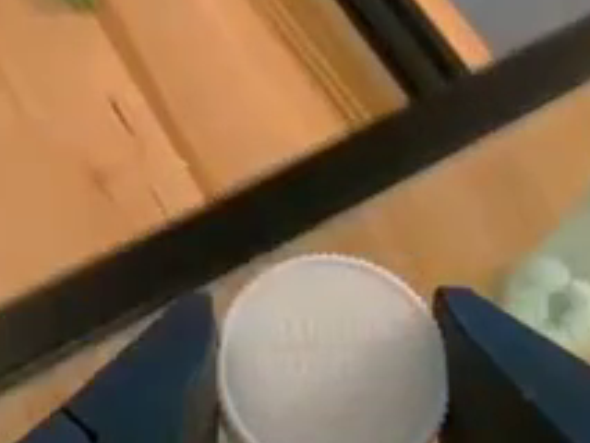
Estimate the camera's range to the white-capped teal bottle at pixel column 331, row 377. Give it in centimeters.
about 9.7 centimeters

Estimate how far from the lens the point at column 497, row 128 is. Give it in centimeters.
about 16.1 centimeters

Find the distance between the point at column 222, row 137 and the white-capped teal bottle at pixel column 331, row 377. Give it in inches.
about 10.7 inches

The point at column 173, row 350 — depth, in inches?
about 3.5 inches

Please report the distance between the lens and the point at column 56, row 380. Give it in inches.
about 6.5 inches

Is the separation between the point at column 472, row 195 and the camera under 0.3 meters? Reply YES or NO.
YES

